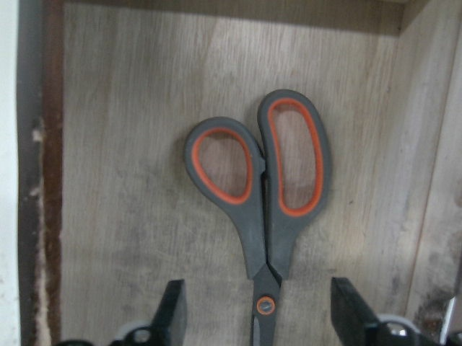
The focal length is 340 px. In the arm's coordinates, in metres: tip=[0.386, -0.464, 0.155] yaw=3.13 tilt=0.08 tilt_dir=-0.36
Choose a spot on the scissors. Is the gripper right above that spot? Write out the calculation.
Scissors: pixel (268, 225)
Spot straight below the gripper: (257, 274)
Offset right in the picture ≈ 0.007 m
Offset up in the picture ≈ 0.028 m
Picture right, in the arm's axes = (cos(yaw), sin(yaw)) = (cos(3.13), sin(3.13)) = (-1.000, 0.012)
Picture up, in the arm's axes = (-sin(yaw), cos(yaw)) = (-0.012, -1.000)
Move = offset right × picture right + offset up × picture up = 0.007 × (-1.000, 0.012) + 0.028 × (-0.012, -1.000) = (-0.007, -0.028) m
Goal = tip + move = (0.386, -0.464) + (-0.007, -0.028) = (0.379, -0.492) m
Length of the move = √((-0.007)² + (-0.028)²) = 0.029 m
Lined up (within 0.02 m)? 0.029 ≥ 0.02, so no
